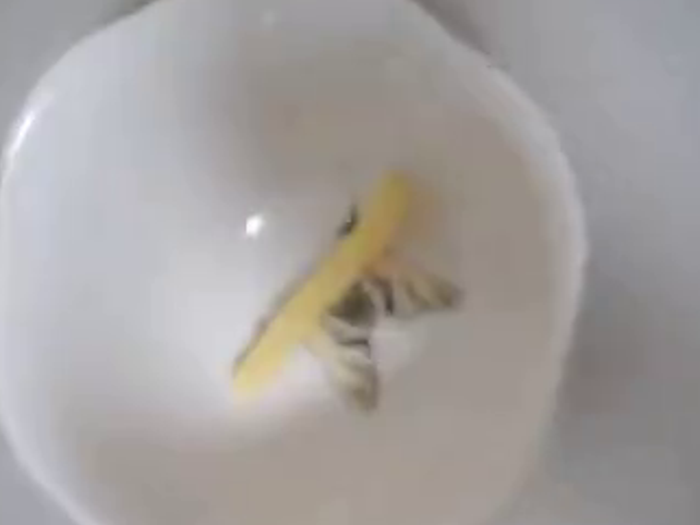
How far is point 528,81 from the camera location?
228 mm

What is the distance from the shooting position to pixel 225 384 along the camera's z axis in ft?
0.785

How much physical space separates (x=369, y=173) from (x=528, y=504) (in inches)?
2.82

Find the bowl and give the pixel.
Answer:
(105, 478)

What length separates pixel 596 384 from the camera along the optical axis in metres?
0.223

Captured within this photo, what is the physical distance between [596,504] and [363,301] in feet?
0.198

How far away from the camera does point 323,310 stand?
0.238 m

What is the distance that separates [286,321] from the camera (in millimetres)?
239

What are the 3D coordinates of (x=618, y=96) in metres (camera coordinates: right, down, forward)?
(0.050, -0.032, 0.220)

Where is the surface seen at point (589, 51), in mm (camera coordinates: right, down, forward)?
(45, -41, 223)

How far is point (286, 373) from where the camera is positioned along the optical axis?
9.43 inches

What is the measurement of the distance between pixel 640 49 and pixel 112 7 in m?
0.124

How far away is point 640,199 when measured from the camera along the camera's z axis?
0.219 metres

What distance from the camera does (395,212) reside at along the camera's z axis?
23.3 cm
